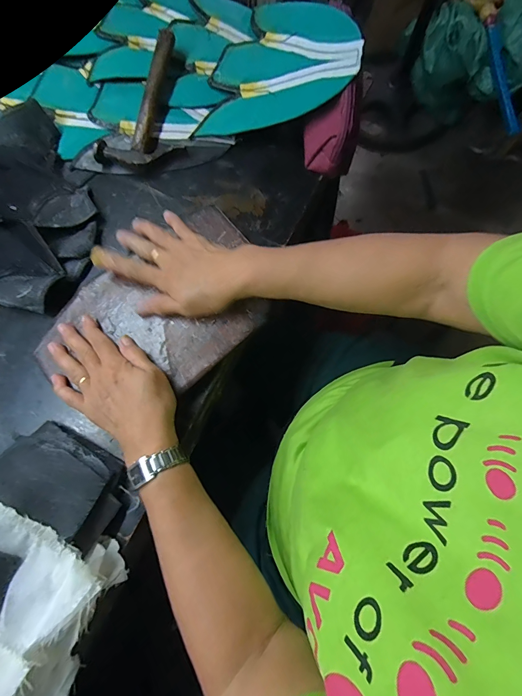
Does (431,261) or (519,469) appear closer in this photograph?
(519,469)

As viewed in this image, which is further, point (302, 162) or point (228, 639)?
point (302, 162)

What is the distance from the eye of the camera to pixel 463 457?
0.192m

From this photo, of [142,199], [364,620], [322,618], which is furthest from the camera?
[142,199]

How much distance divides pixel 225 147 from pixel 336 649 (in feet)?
1.742

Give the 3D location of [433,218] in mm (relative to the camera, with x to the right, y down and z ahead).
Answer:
(685, -513, 1358)

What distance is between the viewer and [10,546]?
0.306 m

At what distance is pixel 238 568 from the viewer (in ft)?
0.997

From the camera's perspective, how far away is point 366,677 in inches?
6.97

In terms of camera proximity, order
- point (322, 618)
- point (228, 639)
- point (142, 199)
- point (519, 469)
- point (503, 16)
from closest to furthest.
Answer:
1. point (519, 469)
2. point (322, 618)
3. point (228, 639)
4. point (142, 199)
5. point (503, 16)

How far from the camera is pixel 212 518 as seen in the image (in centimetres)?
31.8

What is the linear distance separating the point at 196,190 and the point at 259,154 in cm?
10.1

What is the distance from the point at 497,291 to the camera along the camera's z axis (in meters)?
0.241

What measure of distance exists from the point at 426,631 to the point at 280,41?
0.619 metres

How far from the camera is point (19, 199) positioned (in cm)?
39.9

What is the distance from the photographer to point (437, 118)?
1.320 meters

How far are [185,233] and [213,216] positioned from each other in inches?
1.87

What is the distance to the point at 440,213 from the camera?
1.338 metres

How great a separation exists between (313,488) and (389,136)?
1.551 m

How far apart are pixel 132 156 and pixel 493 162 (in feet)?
4.761

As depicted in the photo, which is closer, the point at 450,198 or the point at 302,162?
the point at 302,162

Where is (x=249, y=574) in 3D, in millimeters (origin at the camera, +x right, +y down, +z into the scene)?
(-10, 203, 307)

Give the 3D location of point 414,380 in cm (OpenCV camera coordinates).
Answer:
(12.2, 2.6, 27.2)
